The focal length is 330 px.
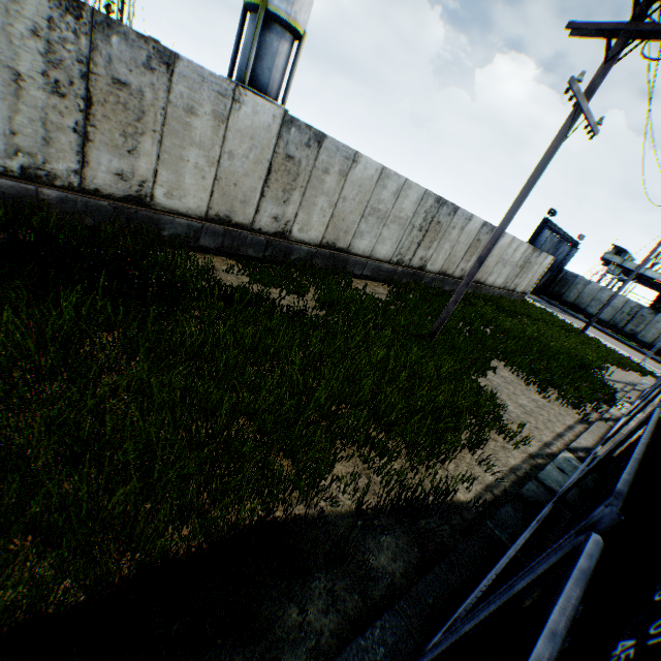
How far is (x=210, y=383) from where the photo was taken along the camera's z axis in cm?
417

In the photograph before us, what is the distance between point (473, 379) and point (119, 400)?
7454 mm

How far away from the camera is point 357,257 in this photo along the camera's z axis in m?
11.9

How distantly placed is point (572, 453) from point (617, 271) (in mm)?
44487

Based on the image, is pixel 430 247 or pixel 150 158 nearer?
pixel 150 158

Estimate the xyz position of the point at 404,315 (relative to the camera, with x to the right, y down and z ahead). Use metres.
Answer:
(2.16, -0.44, 9.65)

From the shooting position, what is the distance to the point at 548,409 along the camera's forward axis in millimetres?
9117

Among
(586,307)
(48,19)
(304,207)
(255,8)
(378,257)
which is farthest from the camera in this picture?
(586,307)

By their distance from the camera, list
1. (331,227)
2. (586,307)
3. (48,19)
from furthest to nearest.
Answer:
(586,307) → (331,227) → (48,19)

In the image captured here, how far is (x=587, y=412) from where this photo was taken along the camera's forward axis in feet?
33.4

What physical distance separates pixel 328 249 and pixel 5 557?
9895 millimetres

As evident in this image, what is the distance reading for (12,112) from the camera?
543 cm

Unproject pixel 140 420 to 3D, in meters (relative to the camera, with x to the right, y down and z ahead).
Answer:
(-1.88, 0.90, 3.29)

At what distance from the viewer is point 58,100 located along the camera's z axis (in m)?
5.63

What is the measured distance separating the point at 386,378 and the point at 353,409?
4.43 feet

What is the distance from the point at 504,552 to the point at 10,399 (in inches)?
225

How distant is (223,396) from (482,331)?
10.6m

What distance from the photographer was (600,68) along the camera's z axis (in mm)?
6398

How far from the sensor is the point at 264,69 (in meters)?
22.4

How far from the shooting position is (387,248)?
1254 centimetres

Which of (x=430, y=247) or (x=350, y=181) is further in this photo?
(x=430, y=247)

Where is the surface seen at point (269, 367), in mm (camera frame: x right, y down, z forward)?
(-994, 593, 5348)

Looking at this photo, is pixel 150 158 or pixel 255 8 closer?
pixel 150 158
